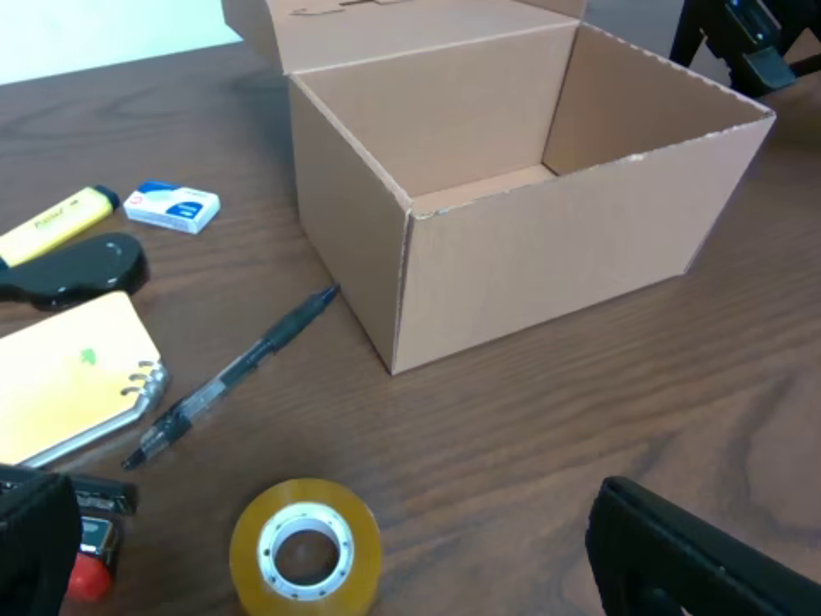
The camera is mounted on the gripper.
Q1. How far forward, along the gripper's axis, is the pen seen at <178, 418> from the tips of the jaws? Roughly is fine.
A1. 135 mm

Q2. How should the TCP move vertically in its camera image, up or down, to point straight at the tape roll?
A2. Down

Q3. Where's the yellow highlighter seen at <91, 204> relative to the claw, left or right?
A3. Left

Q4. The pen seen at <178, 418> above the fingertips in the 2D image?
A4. Yes

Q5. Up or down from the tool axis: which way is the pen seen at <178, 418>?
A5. Down

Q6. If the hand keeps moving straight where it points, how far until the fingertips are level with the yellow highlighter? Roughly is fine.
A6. 282 mm

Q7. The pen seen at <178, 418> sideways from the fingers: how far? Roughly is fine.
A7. 69 mm to the left

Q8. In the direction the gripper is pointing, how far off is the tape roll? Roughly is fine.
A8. 88 mm

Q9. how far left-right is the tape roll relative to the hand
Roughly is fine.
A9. 11 mm to the left

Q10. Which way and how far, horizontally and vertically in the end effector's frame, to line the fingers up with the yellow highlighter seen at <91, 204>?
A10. 155 mm to the left; 25 mm down

